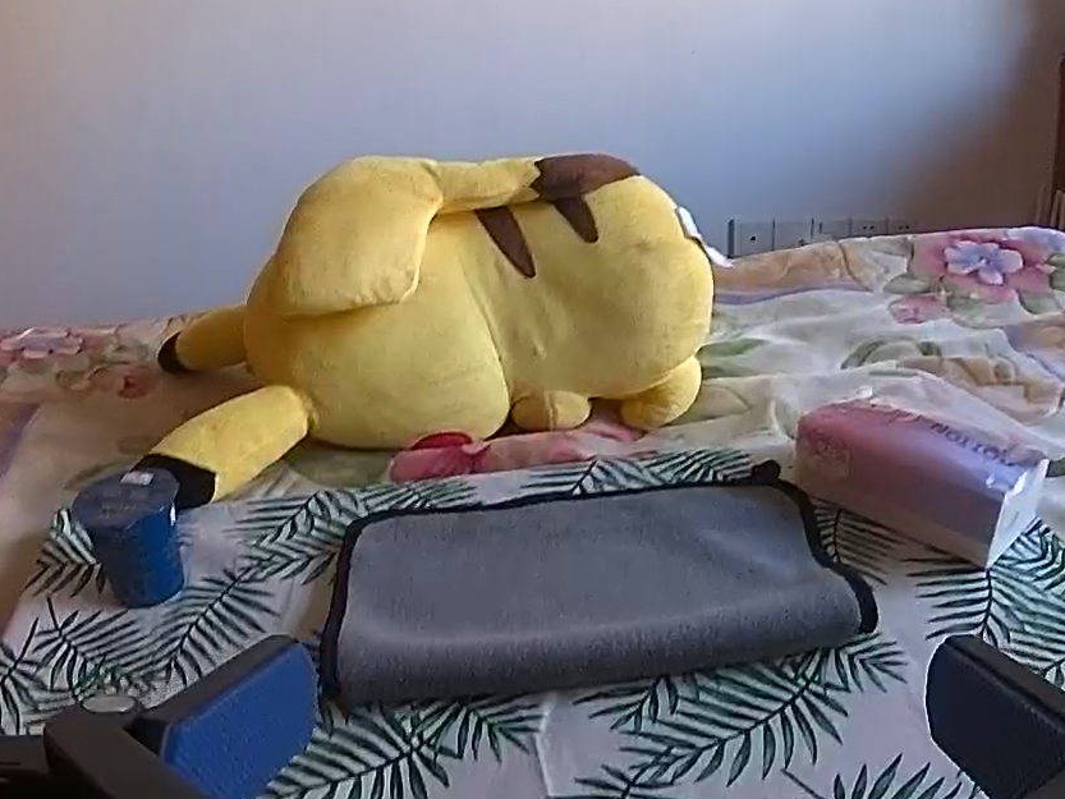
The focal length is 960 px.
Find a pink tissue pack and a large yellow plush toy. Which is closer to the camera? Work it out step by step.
Pink tissue pack: pixel (949, 487), depth ≈ 56.5 cm
Large yellow plush toy: pixel (423, 297), depth ≈ 70.7 cm
Compare the depths: 56.5 < 70.7
Closer: pink tissue pack
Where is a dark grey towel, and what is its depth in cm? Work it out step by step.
Pixel: (629, 586)
Endpoints: (331, 613), (837, 568)
Apparent size = √((837 − 331)² + (613 − 568)²) = 508 px
True size ≈ 28.6 cm
Distance = focal length × true size / apparent size = 960 × 28.6 / 508 = 54.0 cm
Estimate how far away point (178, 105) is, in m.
1.521
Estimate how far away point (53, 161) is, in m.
1.501
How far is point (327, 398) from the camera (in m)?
0.695
